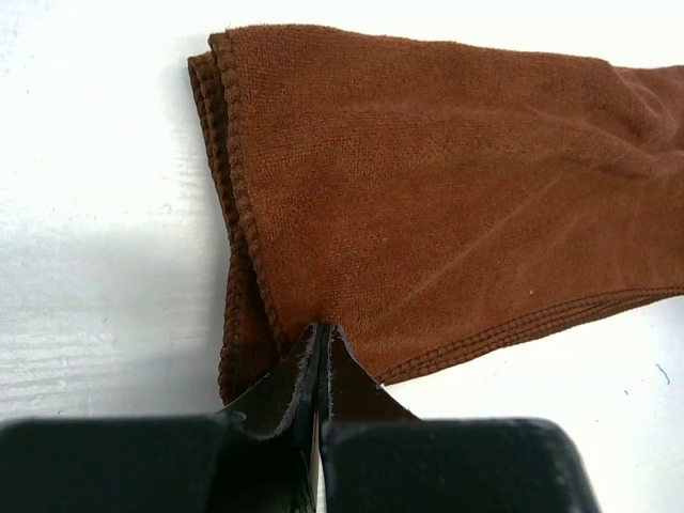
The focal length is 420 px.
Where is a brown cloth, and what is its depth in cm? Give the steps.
Pixel: (456, 202)
Edges: (434, 42), (464, 360)
Span in pixels = sqrt((464 - 434)^2 + (360 - 42)^2) = 319 px
True span: about 13.9 cm
Distance from the camera = focal length * true span / span in pixels = 420 * 13.9 / 319 = 18.3 cm
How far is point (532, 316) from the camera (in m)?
0.21
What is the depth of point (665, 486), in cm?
29.7
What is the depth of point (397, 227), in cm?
16.6
